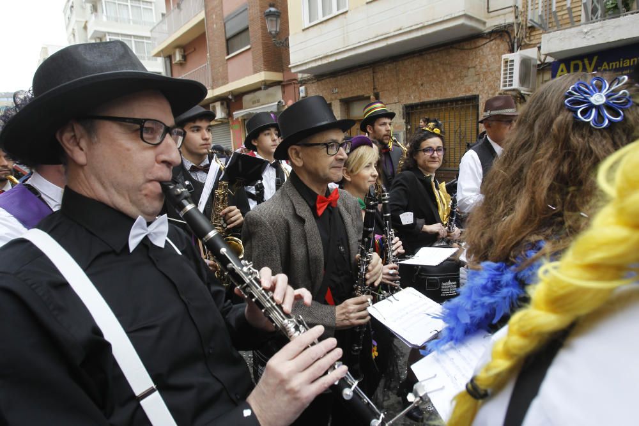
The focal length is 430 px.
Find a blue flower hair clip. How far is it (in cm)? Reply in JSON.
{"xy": [598, 101], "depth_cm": 55.3}
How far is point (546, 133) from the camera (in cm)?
59.7
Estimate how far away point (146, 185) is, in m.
0.637
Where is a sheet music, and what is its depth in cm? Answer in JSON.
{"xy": [451, 370], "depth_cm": 52.5}
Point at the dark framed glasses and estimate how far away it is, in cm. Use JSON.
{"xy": [147, 128], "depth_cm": 64.1}
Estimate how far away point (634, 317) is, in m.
0.318
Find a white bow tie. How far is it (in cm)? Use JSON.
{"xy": [148, 231], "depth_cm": 64.5}
